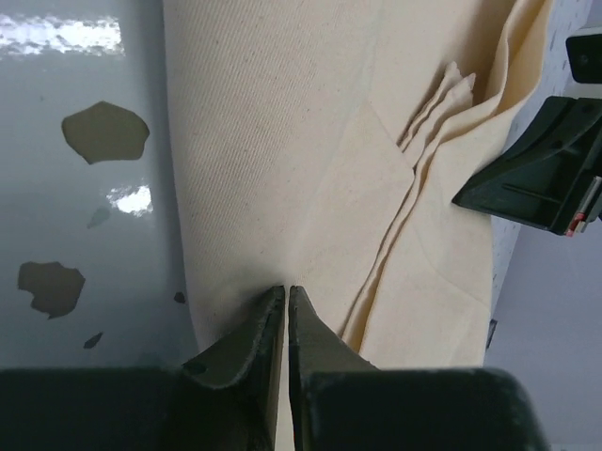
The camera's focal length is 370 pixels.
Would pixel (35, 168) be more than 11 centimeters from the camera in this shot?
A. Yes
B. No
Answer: B. No
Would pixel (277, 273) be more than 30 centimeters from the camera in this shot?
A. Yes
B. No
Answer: B. No
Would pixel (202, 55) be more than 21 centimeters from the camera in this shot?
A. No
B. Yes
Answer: A. No
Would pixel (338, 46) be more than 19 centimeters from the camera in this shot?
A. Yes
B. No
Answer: B. No
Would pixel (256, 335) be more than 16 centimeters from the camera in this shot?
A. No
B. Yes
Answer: A. No
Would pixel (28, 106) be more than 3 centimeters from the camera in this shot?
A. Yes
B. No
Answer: A. Yes
